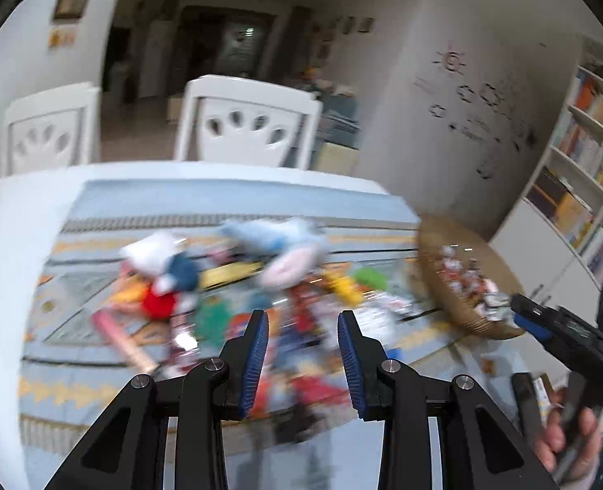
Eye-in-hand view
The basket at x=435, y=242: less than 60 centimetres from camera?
Yes.
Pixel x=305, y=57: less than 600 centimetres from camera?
Yes.
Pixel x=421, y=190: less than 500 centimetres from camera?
Yes.
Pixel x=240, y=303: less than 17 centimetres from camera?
No.
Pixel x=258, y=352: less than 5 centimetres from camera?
No.
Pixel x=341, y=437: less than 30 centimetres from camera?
Yes.
